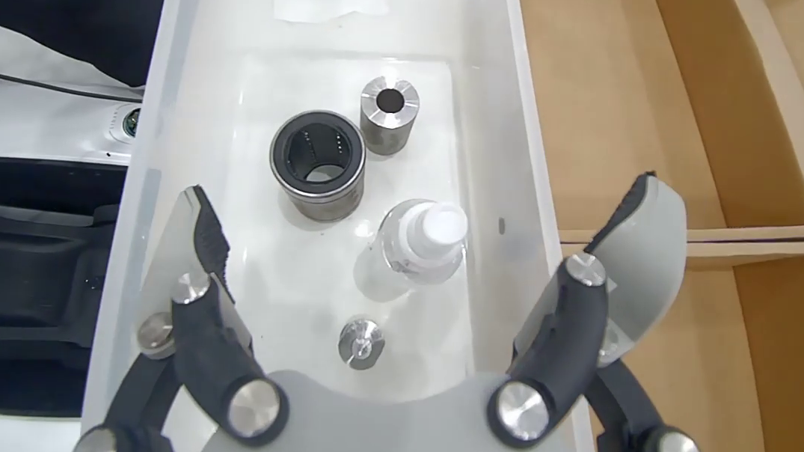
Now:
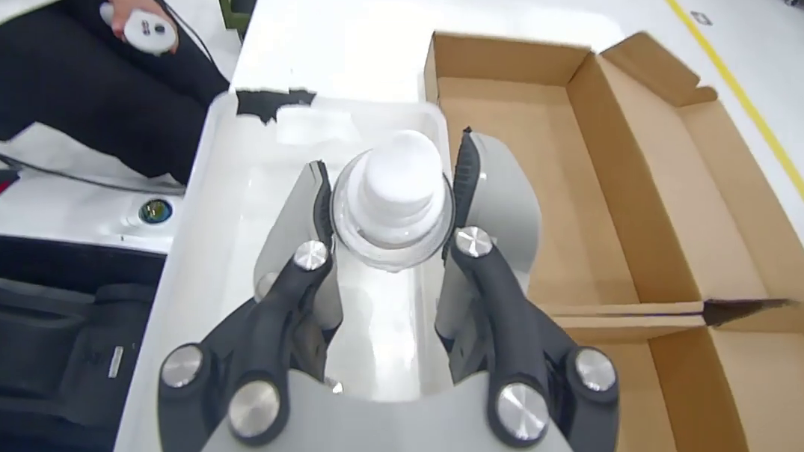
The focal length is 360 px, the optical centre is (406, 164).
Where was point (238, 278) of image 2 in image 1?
[240, 194]
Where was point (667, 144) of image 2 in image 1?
[766, 33]
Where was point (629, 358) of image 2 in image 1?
[706, 287]
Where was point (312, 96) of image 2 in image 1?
out of view
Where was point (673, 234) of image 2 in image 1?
[787, 142]
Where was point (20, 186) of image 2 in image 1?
out of view
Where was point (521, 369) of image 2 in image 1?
on the gripper
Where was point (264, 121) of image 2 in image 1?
out of view
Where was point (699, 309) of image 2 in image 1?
out of view
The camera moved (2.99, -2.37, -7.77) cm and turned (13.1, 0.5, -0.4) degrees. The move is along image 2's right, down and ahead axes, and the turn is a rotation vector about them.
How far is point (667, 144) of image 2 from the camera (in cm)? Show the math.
Match in image 1: (766, 33)
Lens distortion: too large to triangulate
Estimated depth: about 41.6 cm
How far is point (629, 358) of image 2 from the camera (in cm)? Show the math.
Match in image 1: (706, 287)
Lens distortion: too large to triangulate
Estimated depth: about 31.2 cm
